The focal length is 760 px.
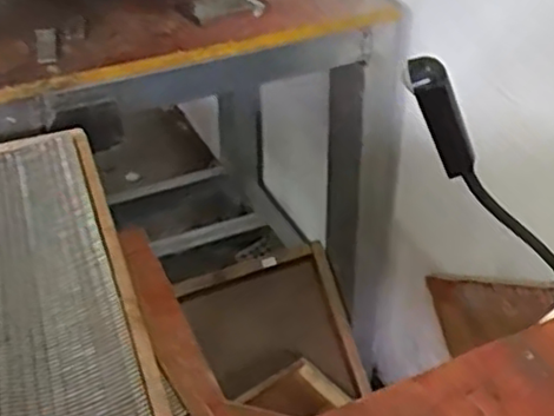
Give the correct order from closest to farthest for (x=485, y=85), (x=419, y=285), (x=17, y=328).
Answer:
(x=17, y=328) → (x=485, y=85) → (x=419, y=285)

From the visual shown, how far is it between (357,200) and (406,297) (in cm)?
18.2

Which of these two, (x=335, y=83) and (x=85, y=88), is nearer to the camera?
(x=85, y=88)

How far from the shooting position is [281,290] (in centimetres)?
126.4

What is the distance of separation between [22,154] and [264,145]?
771mm

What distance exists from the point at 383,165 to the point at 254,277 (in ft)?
1.010

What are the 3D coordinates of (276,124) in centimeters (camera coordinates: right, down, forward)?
(-0.1, -15.6, 141.0)

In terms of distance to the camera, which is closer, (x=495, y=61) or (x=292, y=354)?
(x=495, y=61)

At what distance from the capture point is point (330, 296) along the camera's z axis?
1.279m

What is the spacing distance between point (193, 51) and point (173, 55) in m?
0.027

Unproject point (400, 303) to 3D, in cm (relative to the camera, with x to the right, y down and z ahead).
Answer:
(19.8, 15.3, 122.2)

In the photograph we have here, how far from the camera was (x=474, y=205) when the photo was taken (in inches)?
41.13

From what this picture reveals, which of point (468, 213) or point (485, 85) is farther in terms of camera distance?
point (468, 213)

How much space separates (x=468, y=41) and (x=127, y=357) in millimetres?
586

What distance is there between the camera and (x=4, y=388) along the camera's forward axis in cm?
50.8

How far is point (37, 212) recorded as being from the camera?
25.80 inches

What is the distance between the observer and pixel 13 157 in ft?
2.401

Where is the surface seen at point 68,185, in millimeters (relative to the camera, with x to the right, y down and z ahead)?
(-189, -21, 695)

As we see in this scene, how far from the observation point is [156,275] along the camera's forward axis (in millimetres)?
891

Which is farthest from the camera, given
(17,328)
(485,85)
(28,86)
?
(485,85)

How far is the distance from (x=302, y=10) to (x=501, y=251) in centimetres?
43.2

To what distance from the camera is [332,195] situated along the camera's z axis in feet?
3.940

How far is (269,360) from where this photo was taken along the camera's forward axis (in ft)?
4.044
